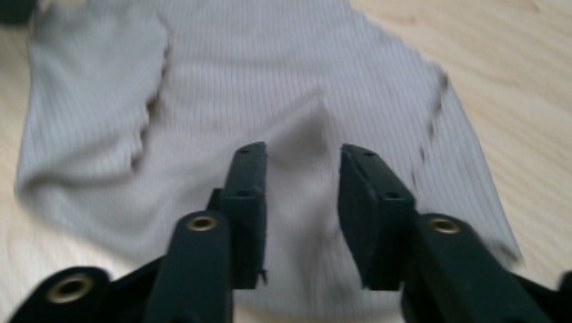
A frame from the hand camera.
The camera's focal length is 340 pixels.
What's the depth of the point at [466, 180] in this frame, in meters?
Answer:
Maybe 0.151 m.
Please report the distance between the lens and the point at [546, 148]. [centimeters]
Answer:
Depth: 16.1 cm.
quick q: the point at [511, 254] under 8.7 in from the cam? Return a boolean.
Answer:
true
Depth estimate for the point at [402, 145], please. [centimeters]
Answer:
Depth: 15.9 cm.
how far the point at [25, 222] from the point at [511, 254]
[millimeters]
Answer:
approx 201 mm
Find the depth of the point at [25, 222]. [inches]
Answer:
Maybe 5.4 in.
